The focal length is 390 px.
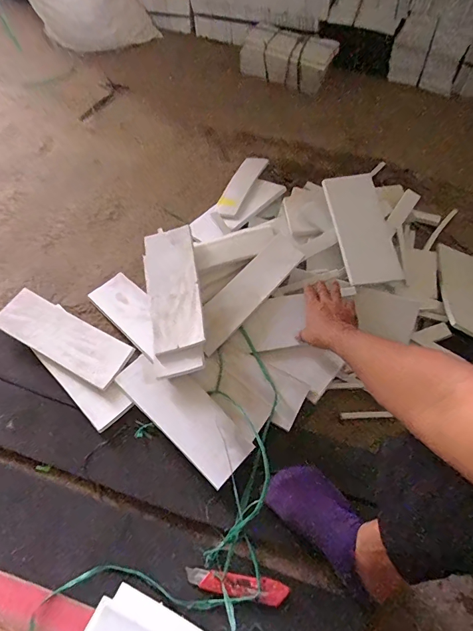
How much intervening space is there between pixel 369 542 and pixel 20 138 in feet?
4.558

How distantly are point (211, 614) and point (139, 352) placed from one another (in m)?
0.456

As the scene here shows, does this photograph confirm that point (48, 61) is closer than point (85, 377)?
No

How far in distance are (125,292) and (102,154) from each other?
0.550 meters

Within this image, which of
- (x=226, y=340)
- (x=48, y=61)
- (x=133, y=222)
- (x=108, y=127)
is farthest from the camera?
(x=48, y=61)

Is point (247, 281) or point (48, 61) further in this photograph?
point (48, 61)

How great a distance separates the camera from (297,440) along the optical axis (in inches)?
28.25

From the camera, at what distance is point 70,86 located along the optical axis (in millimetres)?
1319

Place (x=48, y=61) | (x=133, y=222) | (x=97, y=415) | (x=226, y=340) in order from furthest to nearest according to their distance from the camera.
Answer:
(x=48, y=61)
(x=133, y=222)
(x=226, y=340)
(x=97, y=415)

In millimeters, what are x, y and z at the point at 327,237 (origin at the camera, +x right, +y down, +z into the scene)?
(199, -170, 848)

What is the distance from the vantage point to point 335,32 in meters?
1.176

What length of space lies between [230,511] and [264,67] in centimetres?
139.8

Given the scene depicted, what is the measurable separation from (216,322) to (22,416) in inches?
16.17

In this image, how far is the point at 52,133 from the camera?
122.4 centimetres

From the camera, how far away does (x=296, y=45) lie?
4.154 feet

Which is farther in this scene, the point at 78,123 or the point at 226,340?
the point at 78,123

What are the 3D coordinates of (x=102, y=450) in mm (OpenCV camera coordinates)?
(-242, 243, 704)

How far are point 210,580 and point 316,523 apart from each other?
0.624 feet

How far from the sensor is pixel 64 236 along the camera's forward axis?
1.021 metres

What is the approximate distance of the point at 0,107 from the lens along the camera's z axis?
1.274 meters

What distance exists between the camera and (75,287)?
2.994 feet

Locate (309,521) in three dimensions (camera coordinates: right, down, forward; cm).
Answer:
(12.1, 34.0, 64.5)

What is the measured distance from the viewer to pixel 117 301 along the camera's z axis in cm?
84.4
